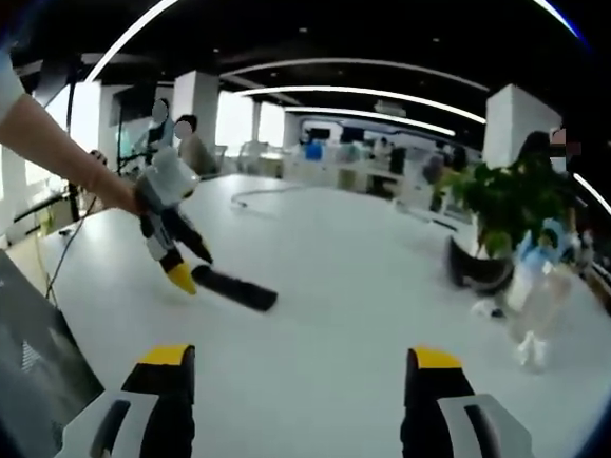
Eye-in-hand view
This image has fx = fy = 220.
distance camera pixel column 443, row 166
Use feet.
Answer:
Around 8.3 feet
What's the camera depth reading for pixel column 352, row 306 in feet?
Answer:
Around 1.0 feet
what is distance of pixel column 400, row 95 to the camera
Use feet.
Answer:
Around 11.5 feet
How much is the distance from pixel column 352, row 306 to pixel column 358, row 107 in feet?
Answer:
Around 17.5 feet
Which is nearer to us in this shot, pixel column 212, row 164 or pixel column 252, row 365?
Answer:
Pixel column 252, row 365
Guess how far pixel column 234, row 95 is from the lens. Use feet.
Answer:
Around 13.2 feet
Let me know the depth of pixel column 358, row 107. Use feet.
Answer:
Around 15.0 feet
